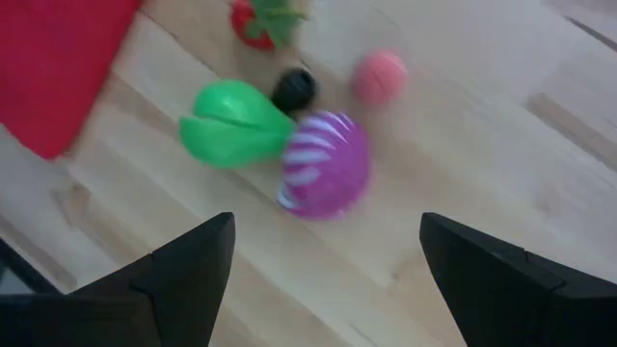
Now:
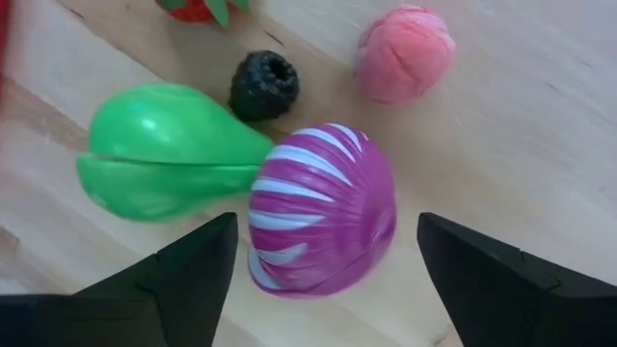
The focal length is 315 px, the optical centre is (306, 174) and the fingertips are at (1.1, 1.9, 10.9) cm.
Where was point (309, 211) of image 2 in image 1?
[319, 153]
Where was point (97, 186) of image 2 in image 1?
[192, 134]
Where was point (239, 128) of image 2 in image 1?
[278, 113]
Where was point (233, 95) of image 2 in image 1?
[275, 94]
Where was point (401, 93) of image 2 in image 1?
[377, 96]
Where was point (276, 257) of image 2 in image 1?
[298, 182]
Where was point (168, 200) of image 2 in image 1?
[231, 150]
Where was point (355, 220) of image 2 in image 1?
[346, 164]
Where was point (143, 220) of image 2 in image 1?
[213, 162]
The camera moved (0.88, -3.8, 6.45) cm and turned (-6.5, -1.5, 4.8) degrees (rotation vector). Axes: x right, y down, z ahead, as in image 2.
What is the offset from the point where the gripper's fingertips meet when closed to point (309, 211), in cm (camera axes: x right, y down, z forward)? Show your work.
In image 1: (319, 153)
Lens distortion: small
Corrected for the turn = (319, 153) rotated by (6.5, 1.5, -4.8) degrees = (324, 115)
Parallax in y = 115 - 211 = -96 px
Pixels from centre = 115 - 174 = -59 px
Depth = (focal length * move down - pixels from centre * move ahead) / parallax = (315 * (-3.8) - (-59) * 6.45) / (-96) = (-1197 - (-380.55)) / (-96) = -816.45 / (-96) = 8.5 cm
Right of the camera = (x - centre x) * depth / focal length = (309 - 306) * 8.5 / 315 = 0.1 cm
Down from the camera = (y - centre y) * depth / focal length = (211 - 174) * 8.5 / 315 = 1.0 cm
From the fingertips = (right, down, depth) - fingertips = (0.1, 1.0, 8.5) - (1.1, 1.9, 10.9) = (-1.0, -0.9, -2.4) cm
Would the fingertips close on that exact spot? maybe
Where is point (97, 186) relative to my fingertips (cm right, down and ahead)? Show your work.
In image 1: (192, 134)
Lens distortion: small
Corrected for the turn = (192, 134) rotated by (6.5, 1.5, -4.8) degrees = (195, 107)
Parallax in x = 195 - 97 = 98 px
Pixels from centre = 195 - 306 = -111 px
Depth = (focal length * move right - pixels from centre * move ahead) / parallax = (315 * 0.88 - (-111) * 6.45) / 98 = (277.2 - (-715.95)) / 98 = 993.15 / 98 = 10.1 cm
Right of the camera = (x - centre x) * depth / focal length = (97 - 306) * 10.1 / 315 = -6.7 cm
Down from the camera = (y - centre y) * depth / focal length = (186 - 174) * 10.1 / 315 = 0.4 cm
From the fingertips = (right, down, depth) - fingertips = (-6.7, 0.4, 10.1) - (1.1, 1.9, 10.9) = (-7.8, -1.5, -0.8) cm
Would the fingertips close on that exact spot? no
